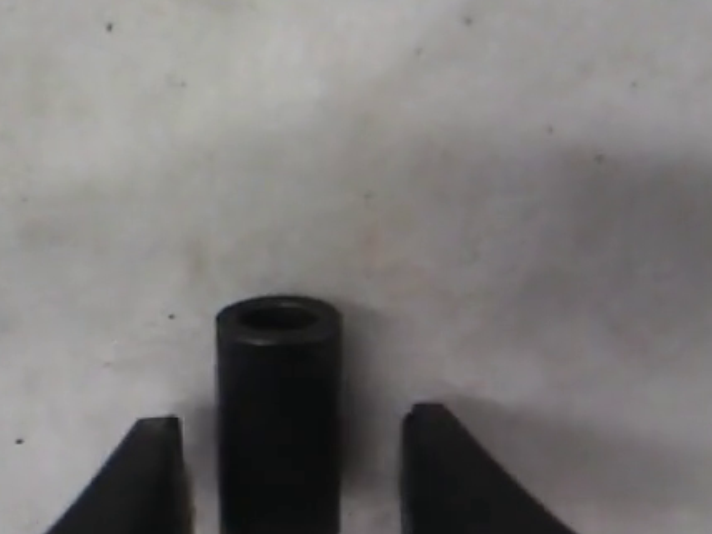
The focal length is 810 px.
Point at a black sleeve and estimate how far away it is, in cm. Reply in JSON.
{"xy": [278, 423], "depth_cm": 10.1}
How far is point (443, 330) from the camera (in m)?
0.116
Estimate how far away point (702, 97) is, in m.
0.104
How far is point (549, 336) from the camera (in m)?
0.114
